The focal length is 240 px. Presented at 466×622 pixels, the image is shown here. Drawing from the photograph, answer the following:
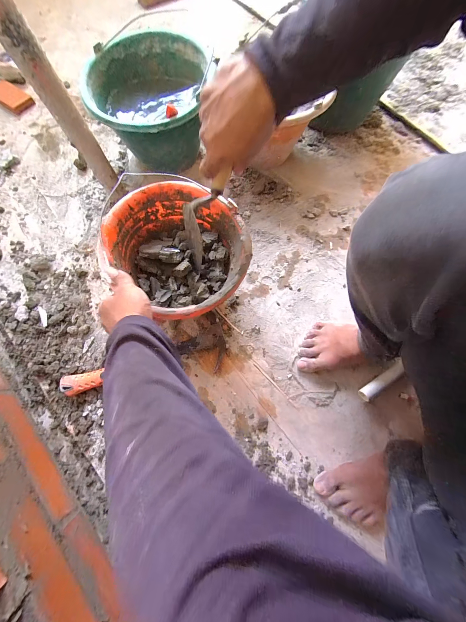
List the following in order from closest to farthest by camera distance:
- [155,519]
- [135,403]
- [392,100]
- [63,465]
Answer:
[155,519] → [135,403] → [63,465] → [392,100]

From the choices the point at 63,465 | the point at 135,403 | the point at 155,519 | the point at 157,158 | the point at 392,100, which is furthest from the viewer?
the point at 392,100

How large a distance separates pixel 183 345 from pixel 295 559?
1.235ft

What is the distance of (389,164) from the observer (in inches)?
26.14

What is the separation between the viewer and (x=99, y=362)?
475mm

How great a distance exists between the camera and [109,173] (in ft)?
1.629

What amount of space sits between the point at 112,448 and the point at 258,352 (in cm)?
36.6

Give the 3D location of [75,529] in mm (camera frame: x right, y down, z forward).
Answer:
(-253, 344, 388)

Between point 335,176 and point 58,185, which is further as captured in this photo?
point 335,176

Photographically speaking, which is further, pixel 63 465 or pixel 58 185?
pixel 58 185

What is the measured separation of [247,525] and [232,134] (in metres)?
0.329

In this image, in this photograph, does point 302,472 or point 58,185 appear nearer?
point 302,472

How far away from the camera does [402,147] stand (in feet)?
2.258

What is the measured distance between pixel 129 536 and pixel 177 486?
3.0 centimetres

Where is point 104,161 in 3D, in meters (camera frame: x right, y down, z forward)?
(-0.268, -0.310, 0.469)

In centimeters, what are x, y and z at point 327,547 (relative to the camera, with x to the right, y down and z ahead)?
(5.0, 12.6, 13.8)

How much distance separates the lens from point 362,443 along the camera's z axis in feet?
1.588

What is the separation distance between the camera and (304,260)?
1.874 feet

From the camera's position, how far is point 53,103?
0.349 meters

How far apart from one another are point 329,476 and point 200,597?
1.380 feet

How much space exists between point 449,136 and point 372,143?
0.720ft

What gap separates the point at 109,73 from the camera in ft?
1.583

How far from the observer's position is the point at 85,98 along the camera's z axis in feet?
1.410
